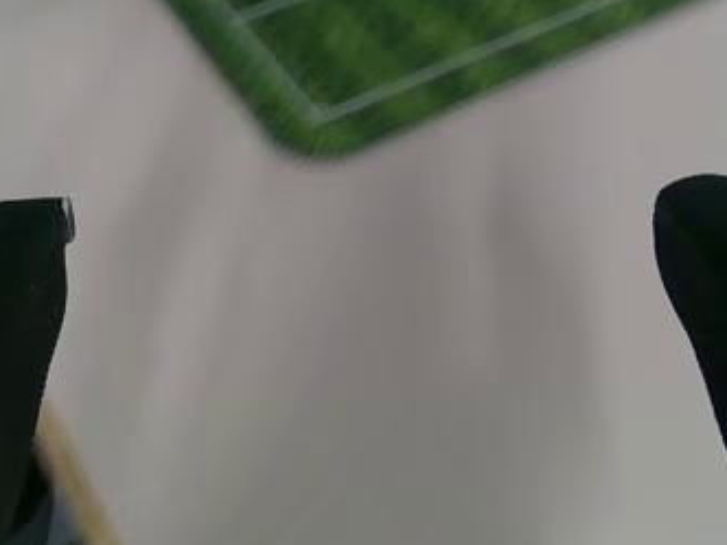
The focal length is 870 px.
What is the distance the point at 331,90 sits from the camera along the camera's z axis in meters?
0.222

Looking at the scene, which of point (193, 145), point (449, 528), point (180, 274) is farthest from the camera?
point (193, 145)

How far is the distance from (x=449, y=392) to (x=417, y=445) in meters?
0.013

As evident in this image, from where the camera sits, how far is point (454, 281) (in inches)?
7.47

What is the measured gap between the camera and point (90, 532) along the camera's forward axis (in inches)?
6.24

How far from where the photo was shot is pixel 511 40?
0.235m

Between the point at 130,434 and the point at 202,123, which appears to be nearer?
the point at 130,434

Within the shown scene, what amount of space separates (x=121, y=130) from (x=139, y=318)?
0.058 meters

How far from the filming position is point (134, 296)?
187 mm

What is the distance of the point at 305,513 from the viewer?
0.525 ft

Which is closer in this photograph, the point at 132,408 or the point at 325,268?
the point at 132,408

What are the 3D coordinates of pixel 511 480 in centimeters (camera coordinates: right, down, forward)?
(2.7, 3.7, 16.4)

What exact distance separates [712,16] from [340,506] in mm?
177

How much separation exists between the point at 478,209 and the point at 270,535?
0.284 ft

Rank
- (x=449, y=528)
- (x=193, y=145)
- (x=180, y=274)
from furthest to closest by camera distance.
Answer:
(x=193, y=145), (x=180, y=274), (x=449, y=528)

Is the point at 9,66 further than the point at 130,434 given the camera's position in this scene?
Yes

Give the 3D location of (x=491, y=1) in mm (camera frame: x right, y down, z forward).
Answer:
(37, -79, 245)

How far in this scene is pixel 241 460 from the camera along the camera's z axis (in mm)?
166

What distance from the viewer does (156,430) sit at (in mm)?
169

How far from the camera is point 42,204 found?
0.086 meters

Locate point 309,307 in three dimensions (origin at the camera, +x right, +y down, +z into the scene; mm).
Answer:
(-11, 7, 186)

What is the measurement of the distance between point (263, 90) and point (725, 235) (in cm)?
15.6

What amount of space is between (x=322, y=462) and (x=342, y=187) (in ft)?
0.225
